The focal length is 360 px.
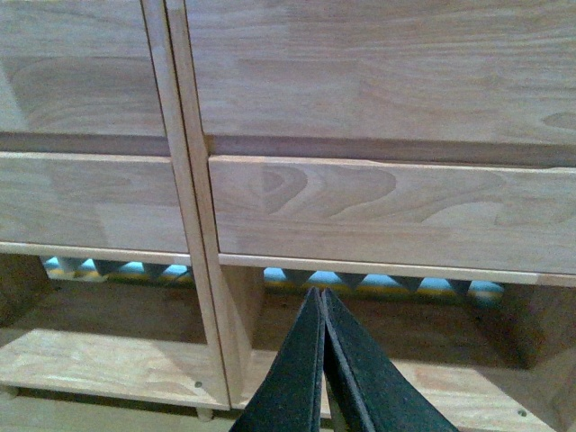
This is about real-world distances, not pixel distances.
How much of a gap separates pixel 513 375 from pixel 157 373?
696 mm

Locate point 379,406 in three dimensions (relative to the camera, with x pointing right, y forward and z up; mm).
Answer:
(15, 60, -32)

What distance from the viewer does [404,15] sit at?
0.304 metres

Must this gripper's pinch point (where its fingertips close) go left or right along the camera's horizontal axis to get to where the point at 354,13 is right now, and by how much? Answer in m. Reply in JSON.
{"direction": "right", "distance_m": 0.050}

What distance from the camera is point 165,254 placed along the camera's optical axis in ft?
1.585

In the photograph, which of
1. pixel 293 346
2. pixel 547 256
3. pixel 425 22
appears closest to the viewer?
pixel 293 346

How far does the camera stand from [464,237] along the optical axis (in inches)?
16.27

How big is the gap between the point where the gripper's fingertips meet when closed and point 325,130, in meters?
0.292

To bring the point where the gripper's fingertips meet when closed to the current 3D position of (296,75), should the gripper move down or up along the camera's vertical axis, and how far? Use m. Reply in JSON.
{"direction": "up", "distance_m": 0.161}

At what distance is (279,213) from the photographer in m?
0.428

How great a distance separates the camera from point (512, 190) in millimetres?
377

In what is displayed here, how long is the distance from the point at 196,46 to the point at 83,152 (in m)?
0.199

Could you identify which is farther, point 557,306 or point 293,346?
point 557,306

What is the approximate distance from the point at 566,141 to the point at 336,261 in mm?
269

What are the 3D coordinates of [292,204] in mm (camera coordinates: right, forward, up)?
(6, 419, 18)

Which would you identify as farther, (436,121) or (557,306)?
(557,306)

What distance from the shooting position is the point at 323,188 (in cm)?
40.2

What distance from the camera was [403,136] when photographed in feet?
1.186

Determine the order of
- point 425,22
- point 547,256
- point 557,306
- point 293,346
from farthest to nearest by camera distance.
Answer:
point 557,306 > point 547,256 > point 425,22 > point 293,346

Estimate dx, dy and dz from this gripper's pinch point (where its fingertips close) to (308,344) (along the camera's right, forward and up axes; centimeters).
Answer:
(-0.4, -2.6, -0.4)

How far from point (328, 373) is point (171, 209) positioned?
1.289ft

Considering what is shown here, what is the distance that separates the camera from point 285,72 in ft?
1.118

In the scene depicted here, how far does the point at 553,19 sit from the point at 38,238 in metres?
0.634

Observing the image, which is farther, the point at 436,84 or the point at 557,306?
the point at 557,306

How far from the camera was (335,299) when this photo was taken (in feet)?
0.302

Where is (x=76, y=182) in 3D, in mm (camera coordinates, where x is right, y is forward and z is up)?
(-260, 438, 46)

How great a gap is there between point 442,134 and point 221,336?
16.79 inches
